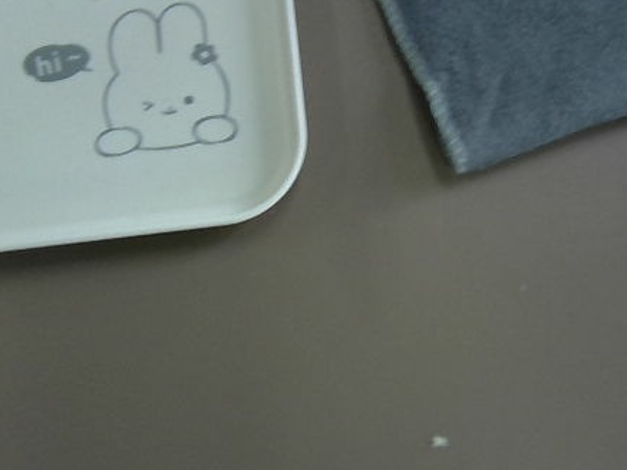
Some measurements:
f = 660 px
how far away is the spot at pixel (x=221, y=10) from the camera in this shot
a: 59.2 cm b: 28.9 cm c: 14.1 cm d: 6.9 cm
Answer:
b
Looking at this photo, what's the depth of the spot at pixel (x=302, y=290)?
a: 13.3 cm b: 27.9 cm c: 6.3 cm
Answer:
b
What's the 3D distance the spot at pixel (x=302, y=290) to the spot at pixel (x=221, y=10)?
a: 6.1 cm b: 53.3 cm c: 12.6 cm d: 25.9 cm
Answer:
c
